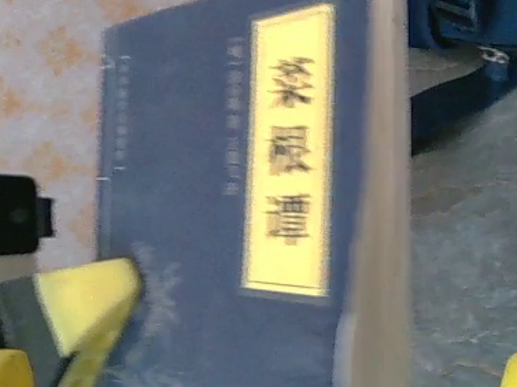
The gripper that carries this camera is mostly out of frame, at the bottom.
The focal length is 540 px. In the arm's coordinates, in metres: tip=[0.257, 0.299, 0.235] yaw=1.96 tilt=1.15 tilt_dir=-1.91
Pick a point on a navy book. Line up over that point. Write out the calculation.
Navy book: at (255, 137)
Spot straight below the gripper: right of the image
Error right in the image ≈ -0.069 m
Error up in the image ≈ 0.065 m
Image right, in the arm's axes = (cos(yaw), sin(yaw)) = (cos(1.96), sin(1.96)) = (-0.379, 0.925)
Image up, in the arm's axes = (-sin(yaw), cos(yaw)) = (-0.925, -0.379)
Move = error right * image right + error up * image up = -0.069 * (-0.379, 0.925) + 0.065 * (-0.925, -0.379) = (-0.034, -0.088) m
Goal = tip + move = (0.257, 0.299) + (-0.034, -0.088) = (0.223, 0.211) m
Length of the move = sqrt((-0.034)^2 + (-0.088)^2) = 0.094 m
Lined up before the move (within 0.02 m)? 0.094 >= 0.02, so no
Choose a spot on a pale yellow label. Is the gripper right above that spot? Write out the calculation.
Pale yellow label: at (292, 43)
Spot straight below the gripper: right of the image
Error right in the image ≈ -0.052 m
Error up in the image ≈ 0.094 m
Image right, in the arm's axes = (cos(yaw), sin(yaw)) = (cos(1.96), sin(1.96)) = (-0.379, 0.925)
Image up, in the arm's axes = (-sin(yaw), cos(yaw)) = (-0.925, -0.379)
Move = error right * image right + error up * image up = -0.052 * (-0.379, 0.925) + 0.094 * (-0.925, -0.379) = (-0.067, -0.084) m
Goal = tip + move = (0.257, 0.299) + (-0.067, -0.084) = (0.190, 0.215) m
Length of the move = sqrt((-0.067)^2 + (-0.084)^2) = 0.107 m
Lined up (within 0.02 m)? 0.107 >= 0.02, so no
